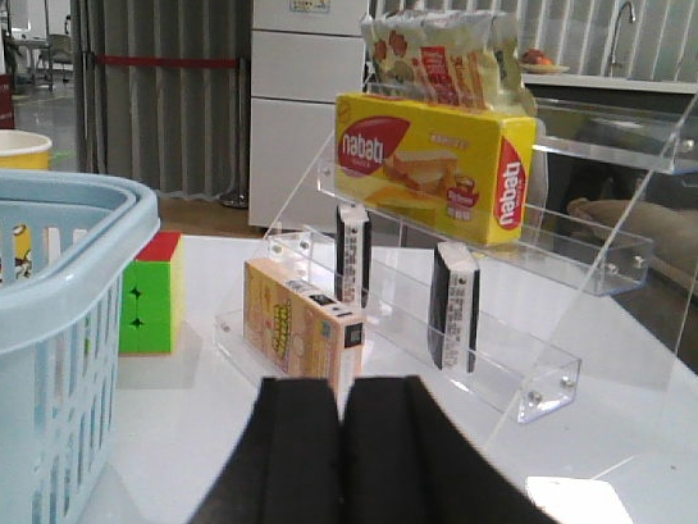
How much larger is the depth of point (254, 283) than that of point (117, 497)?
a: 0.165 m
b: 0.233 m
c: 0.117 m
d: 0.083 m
a
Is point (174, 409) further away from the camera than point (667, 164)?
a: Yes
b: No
a
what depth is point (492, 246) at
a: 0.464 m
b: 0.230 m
a
